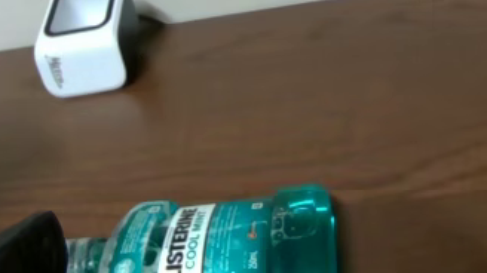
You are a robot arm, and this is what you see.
Q1. If the right half of the photo were blacked out, could you still see the white cube-shaped scanner?
A1. yes

Q2. Moving the white cube-shaped scanner and the teal plastic mouthwash bottle @ (233, 255) only sideways so that one eclipses the other as seen from the camera, which gets eclipsed, the teal plastic mouthwash bottle @ (233, 255) or the white cube-shaped scanner?
A2. the white cube-shaped scanner

Q3. If the teal plastic mouthwash bottle @ (233, 255) rolls and bumps the white cube-shaped scanner, does the white cube-shaped scanner get pushed left or right as the camera sees it?
A3. left

Q4. In a re-render with exponential distance fog, which would show stronger contrast, the white cube-shaped scanner or the teal plastic mouthwash bottle @ (233, 255)?
A4. the teal plastic mouthwash bottle

